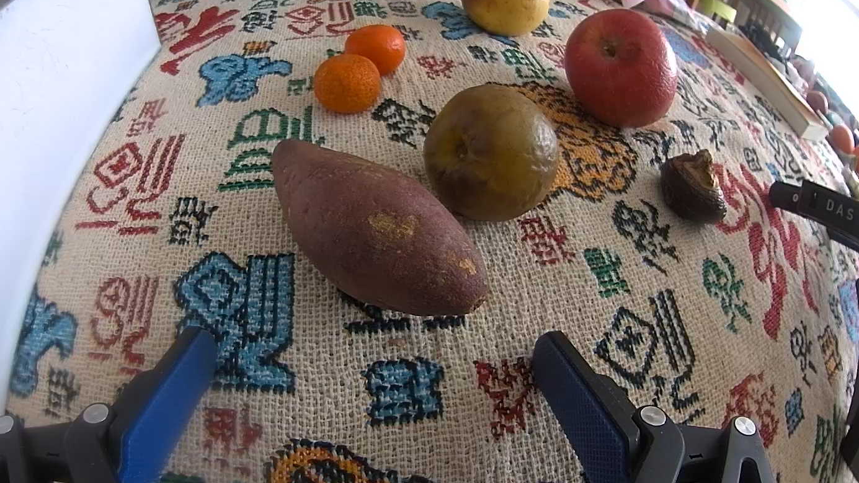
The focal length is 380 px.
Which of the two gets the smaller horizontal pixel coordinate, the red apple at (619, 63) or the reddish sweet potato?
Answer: The reddish sweet potato.
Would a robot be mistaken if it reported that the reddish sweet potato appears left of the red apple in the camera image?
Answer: No.
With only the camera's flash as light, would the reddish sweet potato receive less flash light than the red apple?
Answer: No.
